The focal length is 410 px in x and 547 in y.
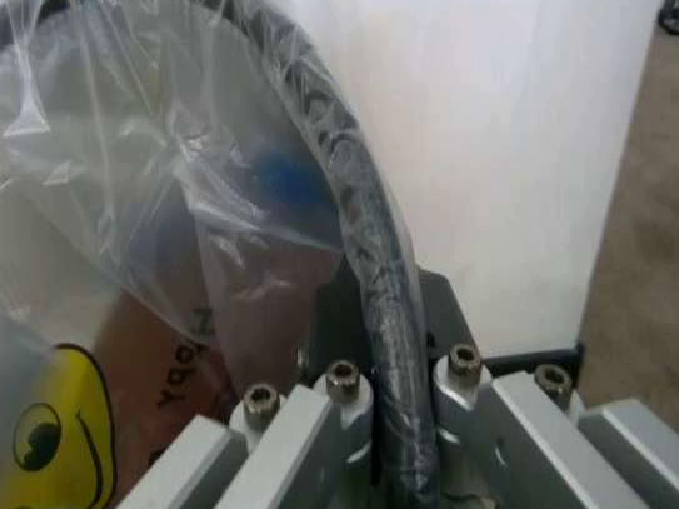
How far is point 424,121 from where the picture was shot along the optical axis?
0.423 m

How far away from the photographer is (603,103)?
1.425ft

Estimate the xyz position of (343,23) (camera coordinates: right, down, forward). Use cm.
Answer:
(0.3, -16.1, 38.1)

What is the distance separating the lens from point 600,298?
0.716 metres

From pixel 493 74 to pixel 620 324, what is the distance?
456mm

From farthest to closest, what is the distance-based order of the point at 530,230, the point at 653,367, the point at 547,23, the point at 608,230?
the point at 608,230 > the point at 653,367 > the point at 530,230 > the point at 547,23

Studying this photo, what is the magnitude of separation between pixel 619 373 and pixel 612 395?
4.4 centimetres

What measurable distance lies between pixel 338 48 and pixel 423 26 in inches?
3.21

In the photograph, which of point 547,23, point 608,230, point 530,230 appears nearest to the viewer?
point 547,23

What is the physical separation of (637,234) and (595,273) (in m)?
0.184

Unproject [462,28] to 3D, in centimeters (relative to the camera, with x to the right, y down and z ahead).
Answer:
(11.6, -16.1, 39.3)

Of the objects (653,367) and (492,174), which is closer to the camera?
(492,174)

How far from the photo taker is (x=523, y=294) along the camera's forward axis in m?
0.519

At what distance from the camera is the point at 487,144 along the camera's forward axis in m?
0.438

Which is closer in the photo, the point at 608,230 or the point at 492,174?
the point at 492,174

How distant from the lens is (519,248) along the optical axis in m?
0.492

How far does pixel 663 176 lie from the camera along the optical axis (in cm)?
105.3

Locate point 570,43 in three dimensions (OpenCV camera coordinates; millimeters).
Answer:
(227, -156, 408)

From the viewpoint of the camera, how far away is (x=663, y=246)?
0.827 meters

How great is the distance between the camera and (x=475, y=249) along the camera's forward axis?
19.12 inches

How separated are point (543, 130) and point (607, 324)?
1.209 ft

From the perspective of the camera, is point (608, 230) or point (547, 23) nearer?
point (547, 23)

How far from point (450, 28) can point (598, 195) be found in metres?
0.236
